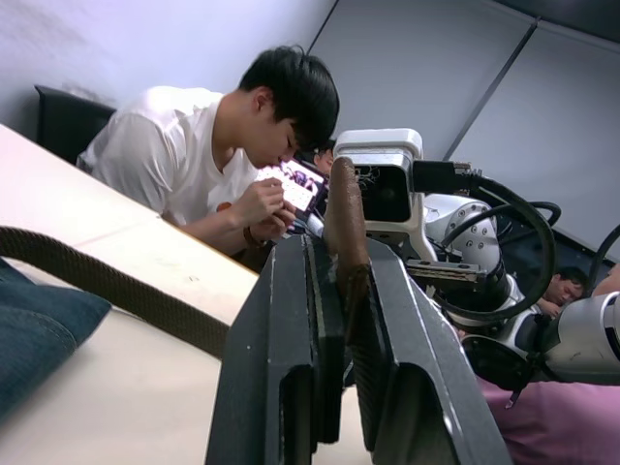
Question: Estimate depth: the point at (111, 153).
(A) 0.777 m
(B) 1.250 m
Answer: A

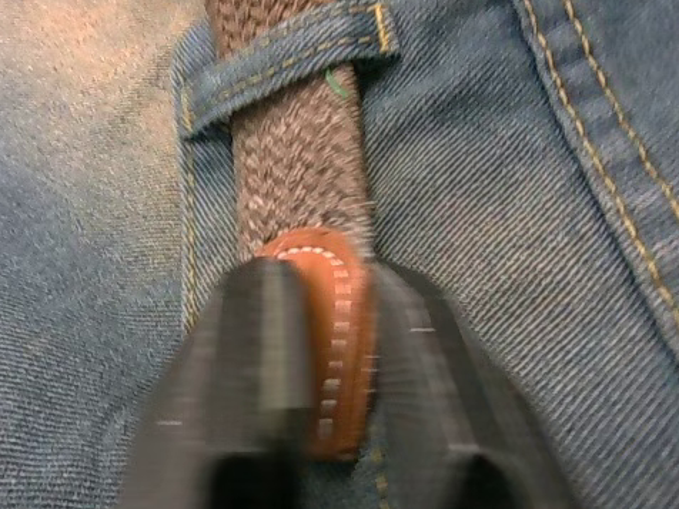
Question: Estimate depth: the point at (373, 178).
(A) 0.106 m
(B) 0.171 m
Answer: A

